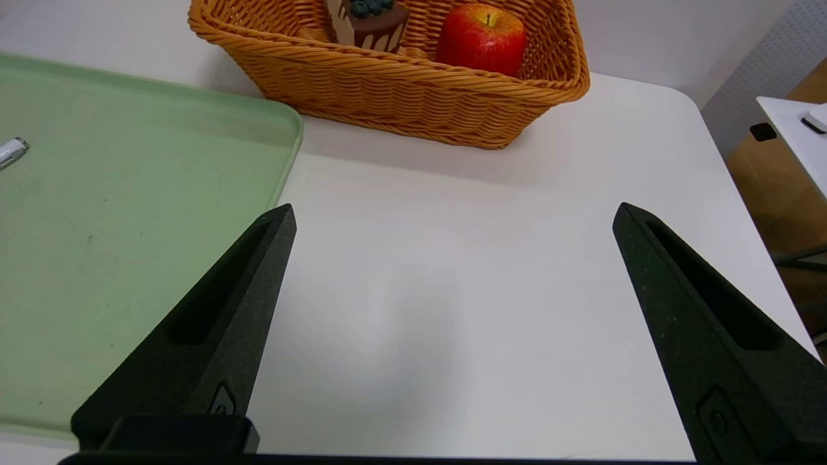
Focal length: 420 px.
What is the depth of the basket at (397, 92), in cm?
32.3
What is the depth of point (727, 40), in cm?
45.3
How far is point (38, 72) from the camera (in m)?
0.35
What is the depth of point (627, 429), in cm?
24.6
